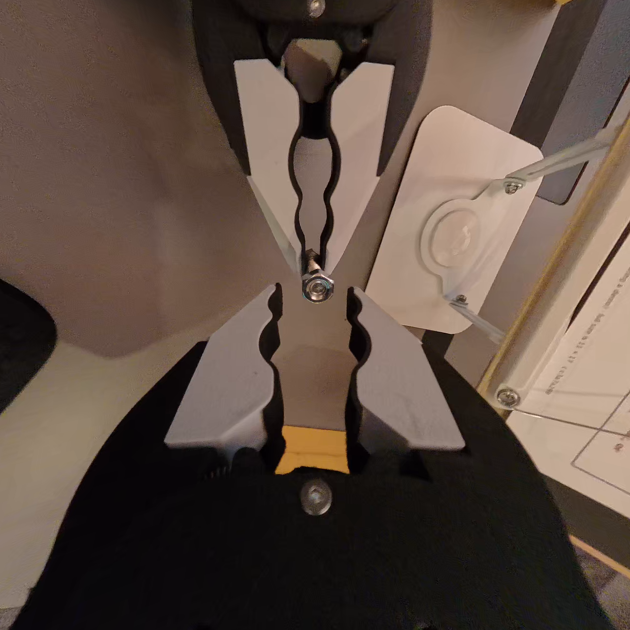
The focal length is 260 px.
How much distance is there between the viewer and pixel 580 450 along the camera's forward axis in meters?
0.159

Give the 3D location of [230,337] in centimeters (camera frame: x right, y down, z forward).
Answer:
(-3.1, 0.8, 9.6)

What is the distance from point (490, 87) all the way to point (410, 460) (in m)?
0.361

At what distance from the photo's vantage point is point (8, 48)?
7.39 inches

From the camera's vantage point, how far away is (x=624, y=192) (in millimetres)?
127

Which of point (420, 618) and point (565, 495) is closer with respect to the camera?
point (420, 618)

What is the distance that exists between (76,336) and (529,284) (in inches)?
21.37

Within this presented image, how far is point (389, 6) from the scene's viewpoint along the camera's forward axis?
96mm

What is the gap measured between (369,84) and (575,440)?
224 millimetres

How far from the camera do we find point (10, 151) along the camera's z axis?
20.6 cm

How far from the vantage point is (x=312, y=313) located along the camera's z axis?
1.014 feet

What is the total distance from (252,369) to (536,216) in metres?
0.403

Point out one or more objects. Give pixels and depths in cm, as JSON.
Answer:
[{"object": "nut", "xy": [317, 289], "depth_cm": 14.3}, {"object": "bolt", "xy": [309, 264], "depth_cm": 15.3}]

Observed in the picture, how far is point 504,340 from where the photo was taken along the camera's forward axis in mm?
179

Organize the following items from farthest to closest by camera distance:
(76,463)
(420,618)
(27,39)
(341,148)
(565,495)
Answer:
(76,463), (27,39), (565,495), (341,148), (420,618)

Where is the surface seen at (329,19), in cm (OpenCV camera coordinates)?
(0.6, -10.9, 9.7)

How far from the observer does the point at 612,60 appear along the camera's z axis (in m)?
0.277

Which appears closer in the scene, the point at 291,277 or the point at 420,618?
the point at 420,618
